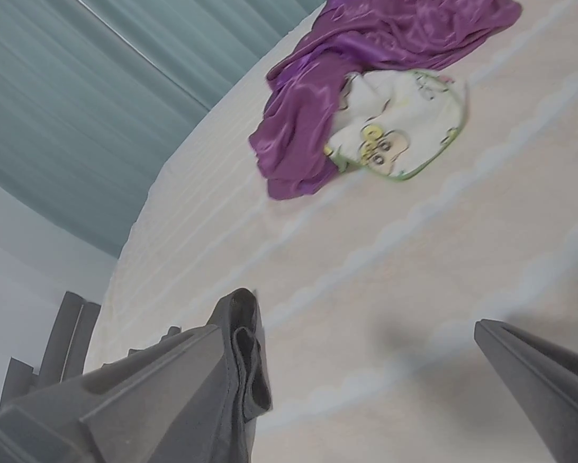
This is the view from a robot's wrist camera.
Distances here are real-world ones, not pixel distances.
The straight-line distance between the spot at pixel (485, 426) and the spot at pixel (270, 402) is 5.5 inches.
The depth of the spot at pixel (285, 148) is 10.1 inches.
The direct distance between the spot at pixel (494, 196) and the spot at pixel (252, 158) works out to 14.8 inches.
